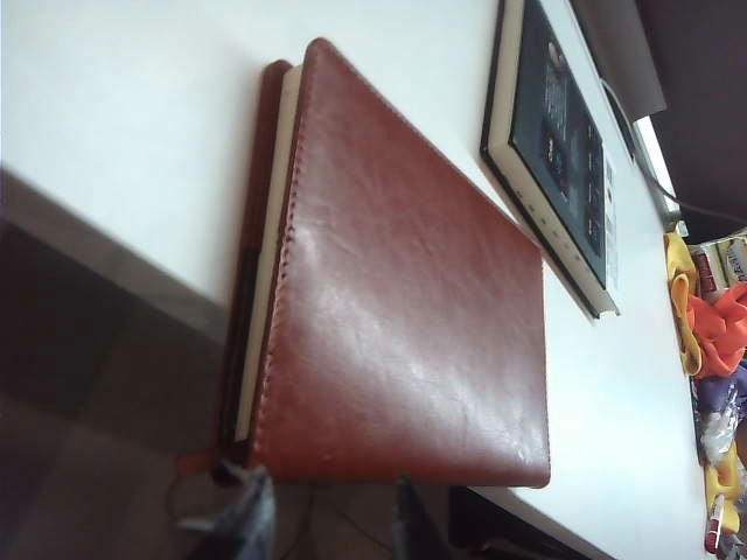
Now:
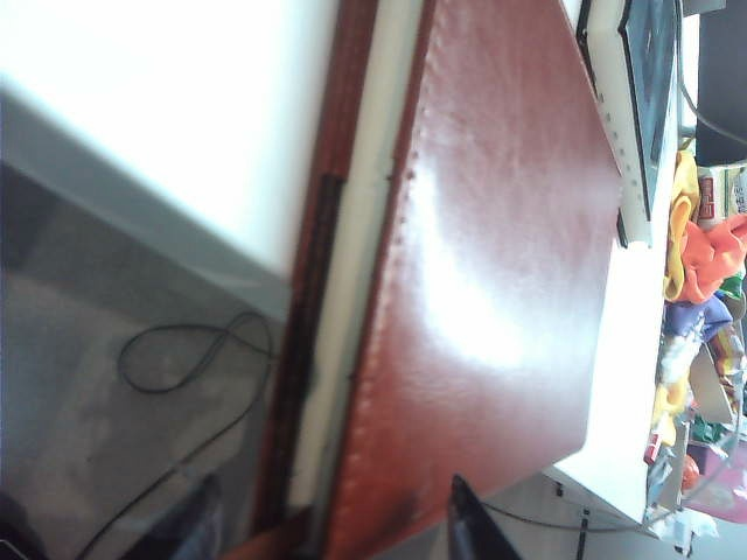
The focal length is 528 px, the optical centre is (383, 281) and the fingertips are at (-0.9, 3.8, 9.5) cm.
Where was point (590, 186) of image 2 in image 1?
[488, 253]
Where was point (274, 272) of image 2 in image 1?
[216, 303]
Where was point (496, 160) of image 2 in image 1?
[368, 230]
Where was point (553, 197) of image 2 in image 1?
[439, 260]
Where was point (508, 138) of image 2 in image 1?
[375, 218]
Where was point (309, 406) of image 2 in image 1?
[243, 383]
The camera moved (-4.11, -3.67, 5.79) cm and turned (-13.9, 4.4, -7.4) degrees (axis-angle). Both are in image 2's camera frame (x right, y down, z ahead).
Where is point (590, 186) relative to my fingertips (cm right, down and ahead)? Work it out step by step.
Same point in image 1: (488, 253)
Lens distortion: small
Without the rotation = (488, 253) rotated by (13.9, -4.4, 7.4) degrees = (461, 134)
Disparity in x = 461 − 590 = -129 px
Pixels from centre = 461 − 383 = 78 px
Depth = (focal length × move right − pixels from centre × move ahead) ÷ disparity = (528 × (-4.11) − 78 × 5.79) ÷ (-129) = (-2170.08 − 451.62) ÷ (-129) = -2621.7 ÷ (-129) = 20.3 cm
Right of the camera = (x − centre x) × depth ÷ focal length = (590 − 383) × 20.3 ÷ 528 = 8.0 cm
Down from the camera = (y − centre y) × depth ÷ focal length = (186 − 281) × 20.3 ÷ 528 = -3.7 cm
Offset = (right, down, depth) − fingertips = (8.0, -3.7, 20.3) − (-0.9, 3.8, 9.5) = (8.9, -7.5, 10.8) cm
Would closing now pinch that exact spot? no
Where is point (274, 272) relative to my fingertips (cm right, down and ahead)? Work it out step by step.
Same point in image 1: (216, 303)
Lens distortion: small
Without the rotation = (216, 303) rotated by (13.9, -4.4, 7.4) degrees = (172, 147)
Disparity in y = 147 − 272 = -125 px
Pixels from centre = 147 − 281 = -134 px
Depth = (focal length × move down − pixels from centre × move ahead) ÷ disparity = (528 × (-3.67) − (-134) × 5.79) ÷ (-125) = (-1937.76 − (-775.86)) ÷ (-125) = -1161.9 ÷ (-125) = 9.3 cm
Right of the camera = (x − centre x) × depth ÷ focal length = (274 − 383) × 9.3 ÷ 528 = -1.9 cm
Down from the camera = (y − centre y) × depth ÷ focal length = (272 − 281) × 9.3 ÷ 528 = -0.2 cm
Offset = (right, down, depth) − fingertips = (-1.9, -0.2, 9.3) − (-0.9, 3.8, 9.5) = (-1.0, -4.0, -0.2) cm
Would closing now pinch that exact spot? no
